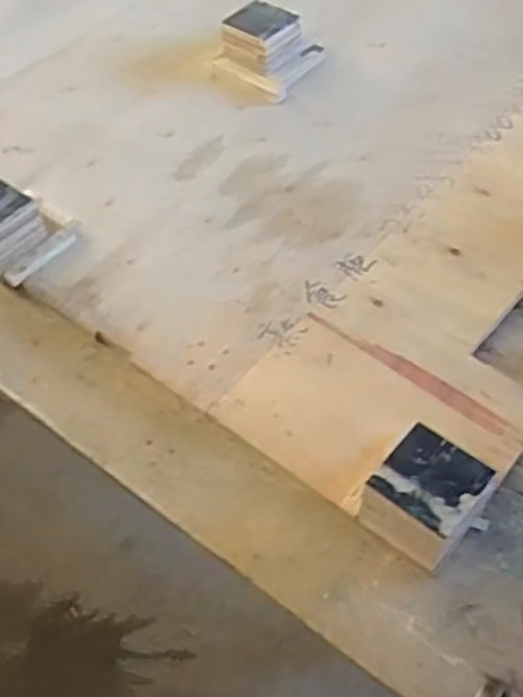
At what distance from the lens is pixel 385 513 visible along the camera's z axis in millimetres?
668

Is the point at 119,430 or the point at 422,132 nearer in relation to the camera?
the point at 119,430

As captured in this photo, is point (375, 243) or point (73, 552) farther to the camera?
point (73, 552)

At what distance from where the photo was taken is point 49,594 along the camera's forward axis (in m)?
1.245

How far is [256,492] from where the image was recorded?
0.745 m

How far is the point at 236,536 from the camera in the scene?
0.720 metres

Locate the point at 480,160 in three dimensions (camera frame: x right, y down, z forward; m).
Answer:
(0.310, -0.266, 1.067)

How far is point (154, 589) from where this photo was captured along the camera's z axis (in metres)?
1.255

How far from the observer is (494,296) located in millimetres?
900

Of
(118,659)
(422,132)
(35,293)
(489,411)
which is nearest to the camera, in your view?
(489,411)

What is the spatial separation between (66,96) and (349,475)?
73.0 centimetres

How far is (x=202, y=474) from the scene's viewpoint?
76.1 cm

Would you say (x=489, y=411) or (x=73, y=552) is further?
(x=73, y=552)

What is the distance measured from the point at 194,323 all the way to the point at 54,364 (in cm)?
16.5

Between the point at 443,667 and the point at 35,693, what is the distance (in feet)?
2.516

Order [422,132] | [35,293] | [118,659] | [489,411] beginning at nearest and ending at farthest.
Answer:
[489,411]
[35,293]
[422,132]
[118,659]

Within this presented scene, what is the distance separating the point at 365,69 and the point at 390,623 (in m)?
0.854

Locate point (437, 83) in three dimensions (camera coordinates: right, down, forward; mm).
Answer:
(271, -408, 1168)

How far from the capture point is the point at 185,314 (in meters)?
0.864

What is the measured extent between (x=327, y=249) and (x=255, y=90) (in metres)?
0.346

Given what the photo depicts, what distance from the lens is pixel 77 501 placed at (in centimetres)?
133.7

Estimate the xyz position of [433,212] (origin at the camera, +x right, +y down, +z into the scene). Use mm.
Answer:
(224, -177, 982)

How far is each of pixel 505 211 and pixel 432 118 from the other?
20.2cm
